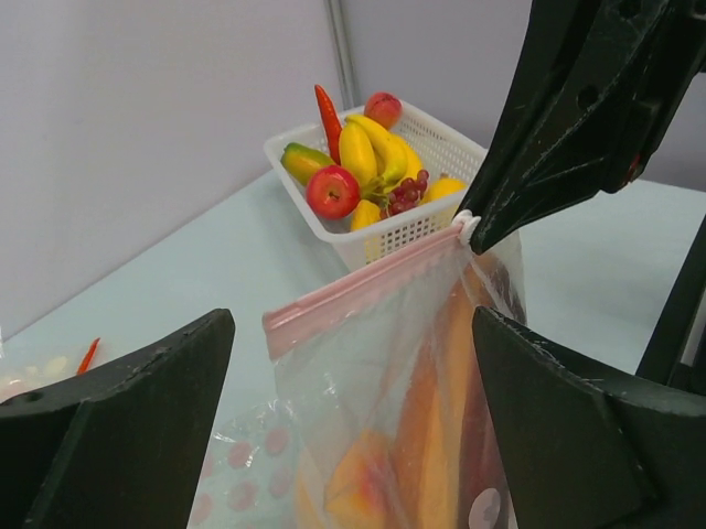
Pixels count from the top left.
Prompt: distance from camera to the zipper at pixel <363, 282>?
A. 7 cm B. 29 cm C. 11 cm D. 18 cm
Response: D. 18 cm

Prompt: How far does the camera sit from point <242, 299>?
A. 121 cm B. 59 cm C. 29 cm D. 14 cm
Response: B. 59 cm

Prompt: What is the true 3D distance from the zipper at pixel <363, 282> to point <157, 420>?
A. 5 cm B. 10 cm
Response: B. 10 cm

